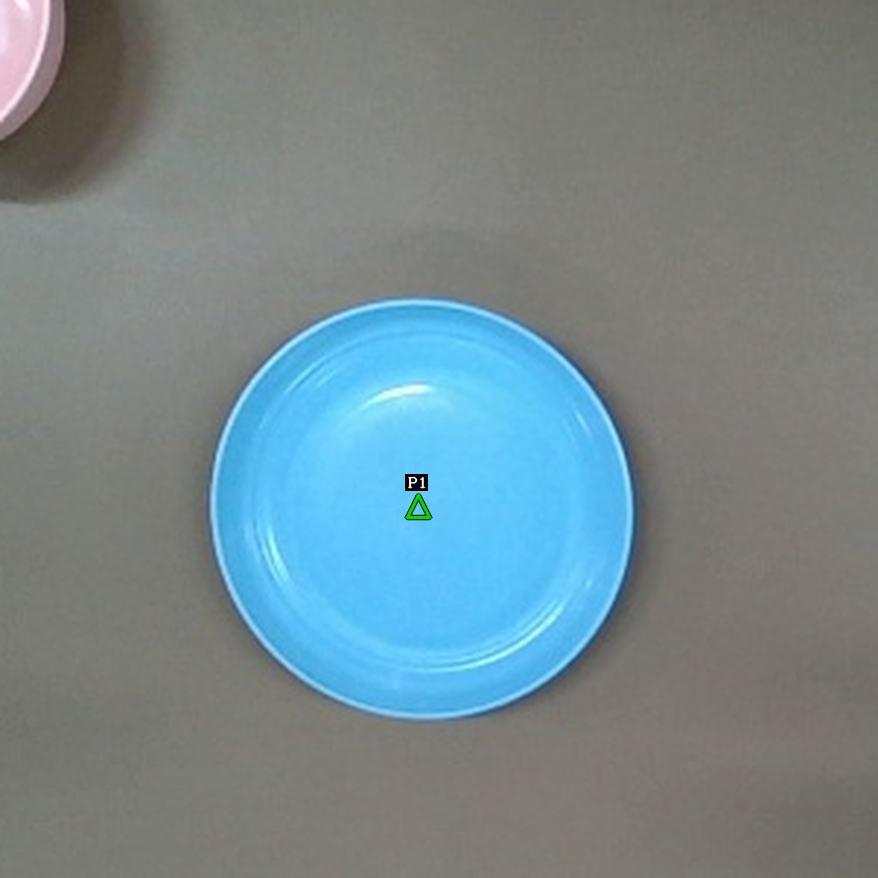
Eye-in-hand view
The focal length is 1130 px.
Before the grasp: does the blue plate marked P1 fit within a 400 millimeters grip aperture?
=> yep
